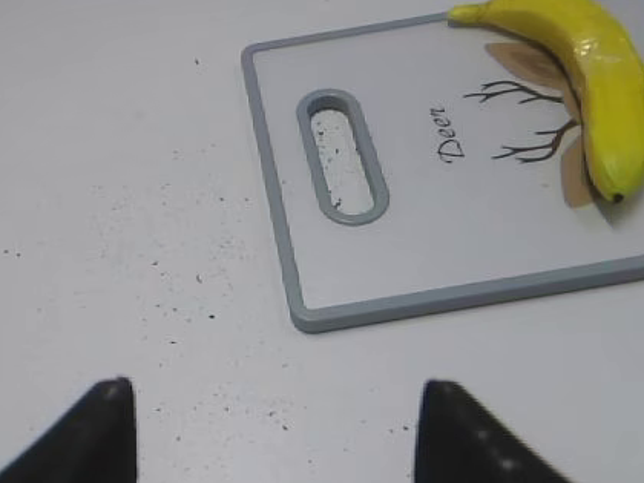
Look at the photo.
the banana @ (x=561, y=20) left/right from fingers - 17.7 cm right
approach-axis distance from the fingertips to the banana - 37.2 cm
